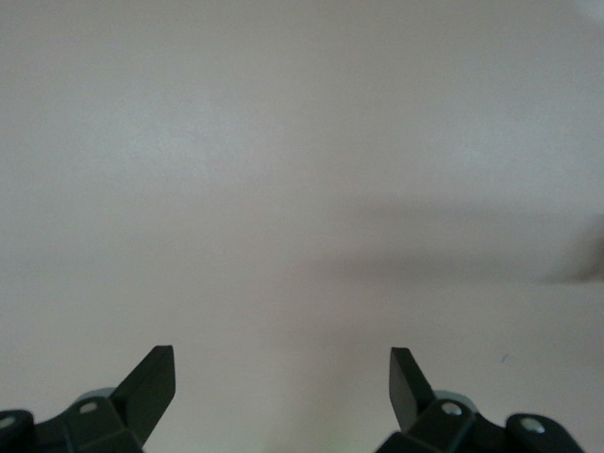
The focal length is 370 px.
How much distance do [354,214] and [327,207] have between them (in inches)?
1.86

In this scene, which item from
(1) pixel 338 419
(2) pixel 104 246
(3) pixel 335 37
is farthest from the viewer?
(1) pixel 338 419

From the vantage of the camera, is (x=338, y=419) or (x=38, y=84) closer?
(x=38, y=84)

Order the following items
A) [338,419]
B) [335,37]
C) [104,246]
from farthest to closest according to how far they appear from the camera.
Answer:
1. [338,419]
2. [104,246]
3. [335,37]

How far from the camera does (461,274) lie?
62.7 centimetres

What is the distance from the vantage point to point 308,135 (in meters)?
0.582

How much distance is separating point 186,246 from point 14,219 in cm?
28.4

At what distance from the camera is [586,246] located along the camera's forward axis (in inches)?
24.57

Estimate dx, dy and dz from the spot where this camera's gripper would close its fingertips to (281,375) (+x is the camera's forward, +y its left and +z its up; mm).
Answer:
(488, 31, -196)

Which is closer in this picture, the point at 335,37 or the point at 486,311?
the point at 335,37

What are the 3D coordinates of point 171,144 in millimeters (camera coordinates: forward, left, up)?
(581, 213, 137)

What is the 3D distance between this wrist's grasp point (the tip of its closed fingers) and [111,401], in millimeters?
72

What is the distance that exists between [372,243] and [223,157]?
0.282m

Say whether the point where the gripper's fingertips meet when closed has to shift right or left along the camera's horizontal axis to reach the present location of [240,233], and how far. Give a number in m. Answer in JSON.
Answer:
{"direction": "left", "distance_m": 0.097}

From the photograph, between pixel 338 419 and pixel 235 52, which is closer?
pixel 235 52

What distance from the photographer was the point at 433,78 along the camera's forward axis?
1.873 feet

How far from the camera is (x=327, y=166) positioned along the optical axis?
591 mm

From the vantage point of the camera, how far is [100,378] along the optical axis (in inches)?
25.48

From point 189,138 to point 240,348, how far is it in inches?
14.44

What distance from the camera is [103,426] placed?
101 millimetres

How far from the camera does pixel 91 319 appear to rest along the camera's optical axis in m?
0.628

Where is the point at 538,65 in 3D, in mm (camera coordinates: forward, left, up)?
(571, -368, 260)

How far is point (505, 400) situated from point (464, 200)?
0.383 metres

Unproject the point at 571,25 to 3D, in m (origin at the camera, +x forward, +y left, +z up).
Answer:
(0.562, -0.412, 0.316)

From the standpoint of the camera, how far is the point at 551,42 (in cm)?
56.6

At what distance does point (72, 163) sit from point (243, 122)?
284 mm

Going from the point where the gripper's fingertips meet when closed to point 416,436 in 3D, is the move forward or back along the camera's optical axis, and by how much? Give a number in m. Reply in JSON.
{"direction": "back", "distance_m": 0.071}
